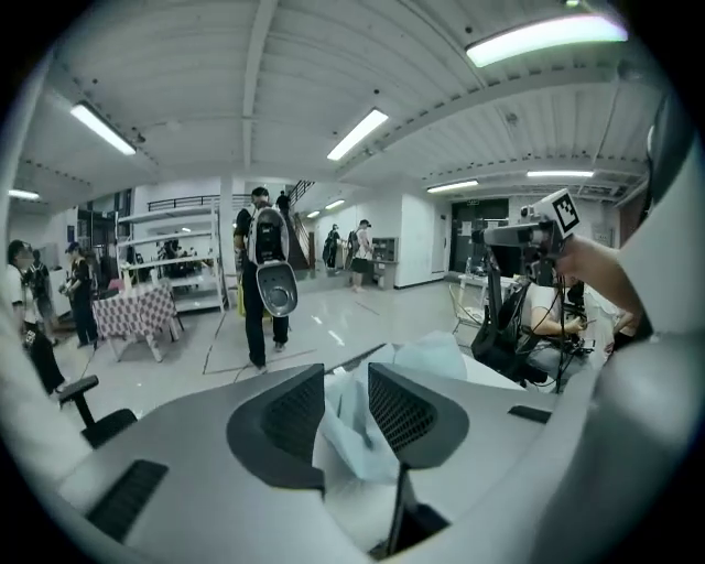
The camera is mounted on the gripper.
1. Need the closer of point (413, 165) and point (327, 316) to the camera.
Point (327, 316).
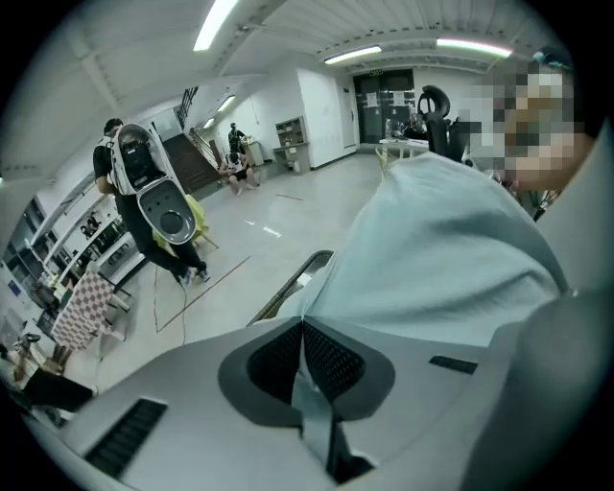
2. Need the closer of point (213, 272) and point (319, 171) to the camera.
Point (213, 272).
